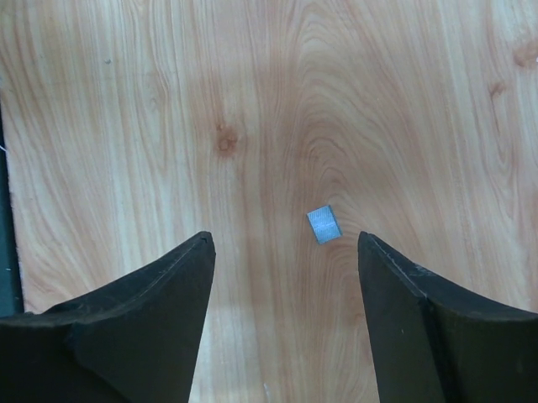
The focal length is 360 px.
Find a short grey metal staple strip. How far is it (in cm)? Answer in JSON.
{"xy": [324, 224], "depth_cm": 18.2}
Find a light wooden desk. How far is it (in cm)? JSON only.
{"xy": [437, 101], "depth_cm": 18.4}
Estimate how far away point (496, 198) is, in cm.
18.2
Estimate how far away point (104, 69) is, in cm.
18.7
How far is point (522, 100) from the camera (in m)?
0.183
